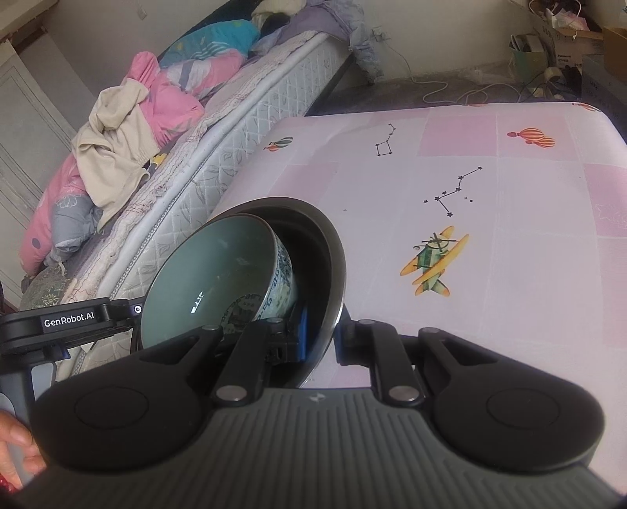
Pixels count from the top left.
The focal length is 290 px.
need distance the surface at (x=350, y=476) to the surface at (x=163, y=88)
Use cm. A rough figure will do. Around 111 centimetres.
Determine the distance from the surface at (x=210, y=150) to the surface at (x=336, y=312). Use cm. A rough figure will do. ~72 centimetres
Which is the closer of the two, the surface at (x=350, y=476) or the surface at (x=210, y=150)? Pretty sure it's the surface at (x=350, y=476).
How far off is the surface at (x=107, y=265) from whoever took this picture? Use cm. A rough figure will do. 50 centimetres from the camera.
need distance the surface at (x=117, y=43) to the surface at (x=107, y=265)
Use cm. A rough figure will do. About 275 centimetres, straight-line.
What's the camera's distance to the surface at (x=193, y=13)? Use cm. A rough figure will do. I'd estimate 149 centimetres.
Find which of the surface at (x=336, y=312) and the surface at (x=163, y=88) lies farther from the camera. The farther one is the surface at (x=163, y=88).
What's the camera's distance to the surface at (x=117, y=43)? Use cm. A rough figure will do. Roughly 182 centimetres.
